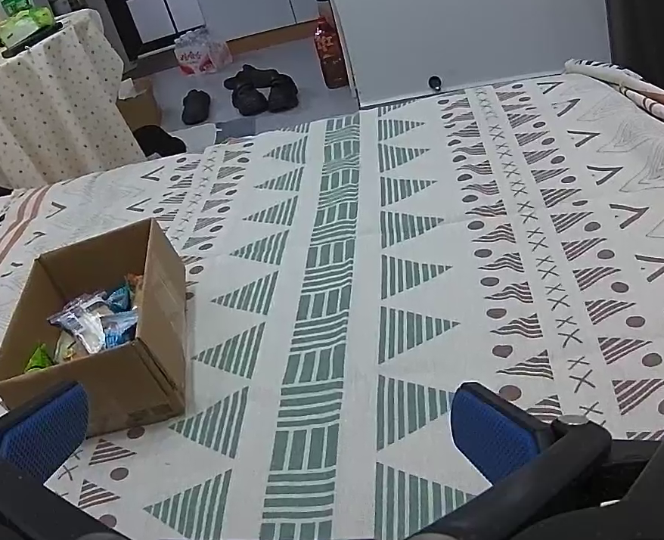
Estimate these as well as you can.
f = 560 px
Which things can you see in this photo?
There is a patterned cloth, a cardboard box with small packets in it, two blue and black gripper fingers, some dark shoes on the floor, and a table with a dotted cloth.
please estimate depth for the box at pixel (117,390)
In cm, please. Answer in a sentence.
The range from the camera to the box at pixel (117,390) is 43.7 cm.
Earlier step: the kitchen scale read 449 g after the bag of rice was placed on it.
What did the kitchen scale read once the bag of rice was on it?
The scale read 449 g.
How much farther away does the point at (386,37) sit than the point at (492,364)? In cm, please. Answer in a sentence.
Compared with the point at (492,364), the point at (386,37) is farther from the lens by 126.9 cm.
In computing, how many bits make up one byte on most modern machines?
Eight bits
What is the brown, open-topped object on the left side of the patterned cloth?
A cardboard box
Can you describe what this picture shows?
A gripper with blue pads is held over a cloth with green and reddish-brown geometric patterns, with an open box of small packets to the left and shoes on the floor beyond.
